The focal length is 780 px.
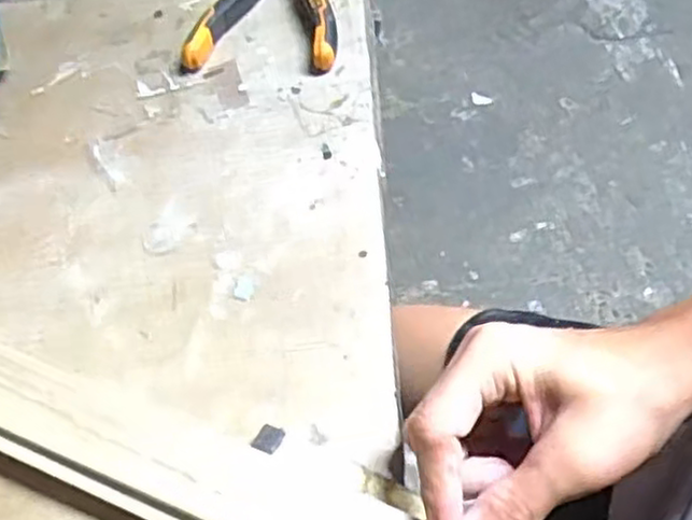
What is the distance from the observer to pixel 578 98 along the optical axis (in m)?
1.57

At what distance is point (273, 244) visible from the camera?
0.42m

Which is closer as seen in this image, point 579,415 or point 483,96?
point 579,415

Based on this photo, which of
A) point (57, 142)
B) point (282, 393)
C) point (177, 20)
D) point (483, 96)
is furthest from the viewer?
point (483, 96)

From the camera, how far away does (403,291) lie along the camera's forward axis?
133.9cm

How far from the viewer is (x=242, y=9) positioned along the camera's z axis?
546mm

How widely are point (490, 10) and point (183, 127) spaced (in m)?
1.43

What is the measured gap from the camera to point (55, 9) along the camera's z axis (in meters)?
0.59

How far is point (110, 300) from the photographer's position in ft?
1.34

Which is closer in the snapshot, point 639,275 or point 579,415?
point 579,415

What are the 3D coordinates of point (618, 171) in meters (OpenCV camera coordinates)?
(0.510, -0.166, 1.446)

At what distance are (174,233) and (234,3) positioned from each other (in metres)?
0.19

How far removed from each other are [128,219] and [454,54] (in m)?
1.38

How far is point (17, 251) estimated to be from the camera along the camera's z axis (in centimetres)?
43.9

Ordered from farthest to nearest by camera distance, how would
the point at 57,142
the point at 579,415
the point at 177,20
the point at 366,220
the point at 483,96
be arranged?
1. the point at 483,96
2. the point at 177,20
3. the point at 57,142
4. the point at 366,220
5. the point at 579,415

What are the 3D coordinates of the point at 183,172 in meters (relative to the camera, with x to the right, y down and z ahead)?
(-0.096, -0.052, 0.464)

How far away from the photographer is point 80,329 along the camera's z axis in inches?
15.77

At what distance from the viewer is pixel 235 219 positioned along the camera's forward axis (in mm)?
440

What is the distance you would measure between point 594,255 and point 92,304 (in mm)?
1083

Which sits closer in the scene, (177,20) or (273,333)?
(273,333)

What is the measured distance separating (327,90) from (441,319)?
0.22 metres

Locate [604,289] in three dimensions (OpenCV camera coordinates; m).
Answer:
(0.430, 0.047, 1.300)

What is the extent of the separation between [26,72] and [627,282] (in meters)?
1.04
